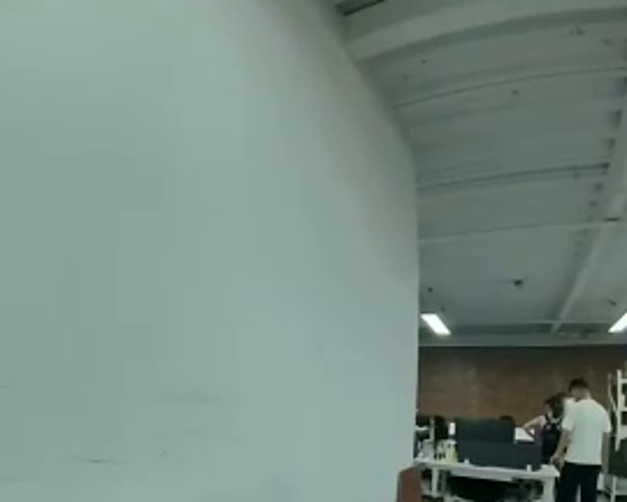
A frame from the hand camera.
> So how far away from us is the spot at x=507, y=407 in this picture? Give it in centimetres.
456.7 centimetres.
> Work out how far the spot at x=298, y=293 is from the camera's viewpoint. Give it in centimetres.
85.3 centimetres.
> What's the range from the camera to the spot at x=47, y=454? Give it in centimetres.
29.8 centimetres.
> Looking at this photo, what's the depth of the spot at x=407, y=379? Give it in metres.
1.615 metres.
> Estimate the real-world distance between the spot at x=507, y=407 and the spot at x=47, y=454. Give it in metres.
5.762 metres.
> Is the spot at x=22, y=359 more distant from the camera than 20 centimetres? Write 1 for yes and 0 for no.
1
